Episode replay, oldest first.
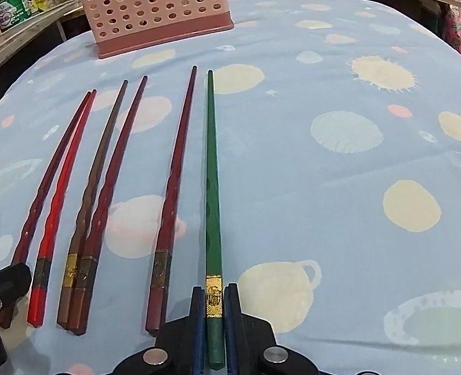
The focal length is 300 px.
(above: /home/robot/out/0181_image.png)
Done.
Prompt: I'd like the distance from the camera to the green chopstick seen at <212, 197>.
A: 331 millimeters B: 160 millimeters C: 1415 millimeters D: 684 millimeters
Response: B

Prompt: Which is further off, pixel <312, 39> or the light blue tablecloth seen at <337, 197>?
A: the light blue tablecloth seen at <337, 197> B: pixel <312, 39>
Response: B

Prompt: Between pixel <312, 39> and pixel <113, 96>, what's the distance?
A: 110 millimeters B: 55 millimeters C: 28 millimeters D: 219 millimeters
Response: D

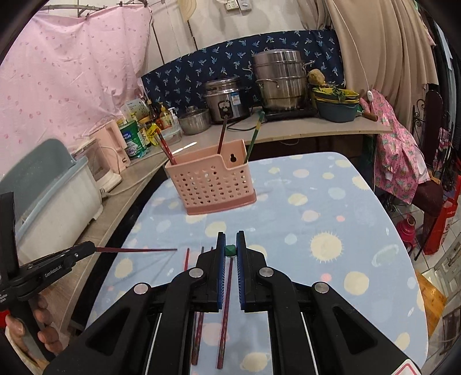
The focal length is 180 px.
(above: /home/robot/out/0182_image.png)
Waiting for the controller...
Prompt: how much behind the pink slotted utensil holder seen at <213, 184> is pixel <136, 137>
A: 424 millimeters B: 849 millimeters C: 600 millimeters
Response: A

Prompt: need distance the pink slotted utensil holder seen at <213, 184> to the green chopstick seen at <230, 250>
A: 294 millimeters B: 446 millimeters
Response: A

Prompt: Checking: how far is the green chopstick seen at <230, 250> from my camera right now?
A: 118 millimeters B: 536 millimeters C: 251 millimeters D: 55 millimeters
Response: A

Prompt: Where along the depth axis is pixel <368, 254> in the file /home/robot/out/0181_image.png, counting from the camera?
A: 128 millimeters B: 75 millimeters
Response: A

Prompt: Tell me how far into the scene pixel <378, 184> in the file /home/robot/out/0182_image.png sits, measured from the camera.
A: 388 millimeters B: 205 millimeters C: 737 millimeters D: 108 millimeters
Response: C

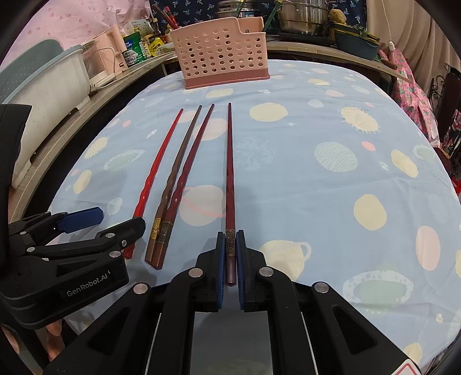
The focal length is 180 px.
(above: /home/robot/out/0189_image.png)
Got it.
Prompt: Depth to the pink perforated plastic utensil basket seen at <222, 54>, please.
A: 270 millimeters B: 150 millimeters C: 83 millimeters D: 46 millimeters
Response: A

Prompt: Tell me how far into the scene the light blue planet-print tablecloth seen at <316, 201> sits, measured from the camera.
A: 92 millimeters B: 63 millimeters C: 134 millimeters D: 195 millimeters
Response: C

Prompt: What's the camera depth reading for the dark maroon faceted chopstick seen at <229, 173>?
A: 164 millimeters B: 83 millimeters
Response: A

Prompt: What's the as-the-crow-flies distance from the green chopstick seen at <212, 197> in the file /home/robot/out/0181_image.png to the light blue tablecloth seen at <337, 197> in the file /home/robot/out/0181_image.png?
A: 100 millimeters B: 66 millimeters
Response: B

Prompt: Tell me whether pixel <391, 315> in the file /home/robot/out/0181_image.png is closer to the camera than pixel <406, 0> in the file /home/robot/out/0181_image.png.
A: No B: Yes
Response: B

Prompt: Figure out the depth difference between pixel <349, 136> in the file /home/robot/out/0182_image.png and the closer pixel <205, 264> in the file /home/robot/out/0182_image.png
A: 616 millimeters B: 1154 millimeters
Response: A

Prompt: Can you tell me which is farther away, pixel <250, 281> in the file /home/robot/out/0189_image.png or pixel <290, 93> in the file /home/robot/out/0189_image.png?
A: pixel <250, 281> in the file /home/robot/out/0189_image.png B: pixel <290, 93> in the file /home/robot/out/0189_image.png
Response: B

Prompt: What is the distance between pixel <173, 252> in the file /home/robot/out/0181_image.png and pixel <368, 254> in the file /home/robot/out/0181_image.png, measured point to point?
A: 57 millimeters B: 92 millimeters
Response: B

